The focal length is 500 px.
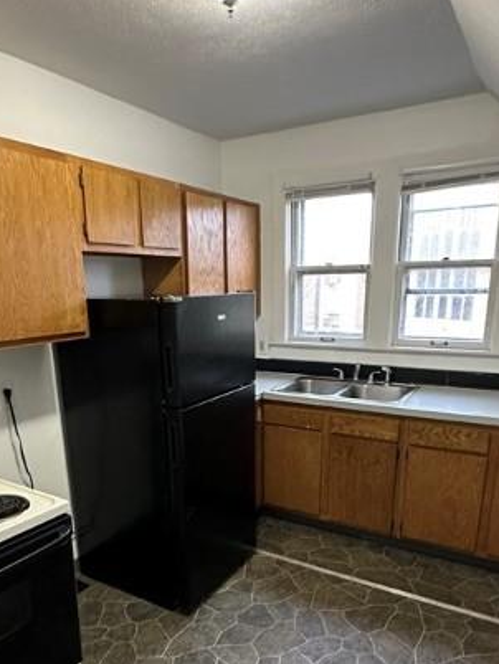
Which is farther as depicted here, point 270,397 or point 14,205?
point 270,397

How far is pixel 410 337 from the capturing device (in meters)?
3.47

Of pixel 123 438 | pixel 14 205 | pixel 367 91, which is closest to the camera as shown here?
pixel 14 205

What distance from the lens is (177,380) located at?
223cm

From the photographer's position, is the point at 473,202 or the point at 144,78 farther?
the point at 473,202

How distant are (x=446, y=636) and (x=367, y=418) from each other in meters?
1.20

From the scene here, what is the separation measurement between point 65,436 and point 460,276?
2.54m

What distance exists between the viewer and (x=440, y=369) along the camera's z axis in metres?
3.33

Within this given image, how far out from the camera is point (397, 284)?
11.4 feet

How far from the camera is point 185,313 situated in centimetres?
226

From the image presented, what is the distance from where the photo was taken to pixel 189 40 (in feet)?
7.84

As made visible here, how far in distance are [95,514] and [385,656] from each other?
1601 mm

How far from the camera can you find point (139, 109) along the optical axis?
324 cm

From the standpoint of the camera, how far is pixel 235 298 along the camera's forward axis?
2.69 metres

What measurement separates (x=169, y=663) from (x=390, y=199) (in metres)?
2.95

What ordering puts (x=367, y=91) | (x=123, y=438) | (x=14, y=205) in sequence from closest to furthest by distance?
(x=14, y=205) → (x=123, y=438) → (x=367, y=91)

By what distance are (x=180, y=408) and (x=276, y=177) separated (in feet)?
7.02

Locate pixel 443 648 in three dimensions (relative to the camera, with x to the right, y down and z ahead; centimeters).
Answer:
(87, 142, 206)

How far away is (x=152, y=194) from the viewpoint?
2735mm

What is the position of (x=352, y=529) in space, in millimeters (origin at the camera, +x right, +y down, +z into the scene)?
(654, 1272, 3052)

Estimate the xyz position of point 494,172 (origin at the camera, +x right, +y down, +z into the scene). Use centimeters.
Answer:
(138, -84, 318)

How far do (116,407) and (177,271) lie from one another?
3.13 ft

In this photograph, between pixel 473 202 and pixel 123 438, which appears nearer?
pixel 123 438
